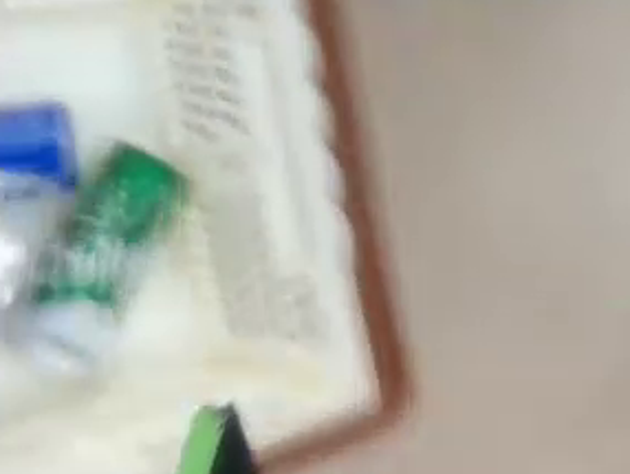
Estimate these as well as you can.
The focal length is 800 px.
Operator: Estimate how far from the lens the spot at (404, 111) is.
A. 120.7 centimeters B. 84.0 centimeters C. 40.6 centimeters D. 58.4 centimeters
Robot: D
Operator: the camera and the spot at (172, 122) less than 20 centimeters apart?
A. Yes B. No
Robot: B
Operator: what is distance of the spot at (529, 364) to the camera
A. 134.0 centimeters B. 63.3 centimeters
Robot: B
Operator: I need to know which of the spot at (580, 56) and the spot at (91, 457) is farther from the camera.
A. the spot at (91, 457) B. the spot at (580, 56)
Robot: B
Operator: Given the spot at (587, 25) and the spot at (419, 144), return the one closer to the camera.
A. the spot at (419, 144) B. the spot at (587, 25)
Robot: A
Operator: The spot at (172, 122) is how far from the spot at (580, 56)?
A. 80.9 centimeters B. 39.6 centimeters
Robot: B
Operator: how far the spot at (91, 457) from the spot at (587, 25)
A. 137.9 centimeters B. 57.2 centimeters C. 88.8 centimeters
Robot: B
